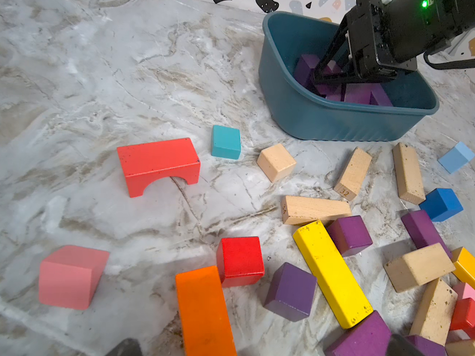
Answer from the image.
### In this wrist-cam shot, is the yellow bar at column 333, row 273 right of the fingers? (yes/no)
yes

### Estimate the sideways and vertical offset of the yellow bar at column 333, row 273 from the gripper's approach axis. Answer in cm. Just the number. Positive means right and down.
[6.0, 5.6]

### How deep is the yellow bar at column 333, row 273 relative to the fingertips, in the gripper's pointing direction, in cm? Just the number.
10.5

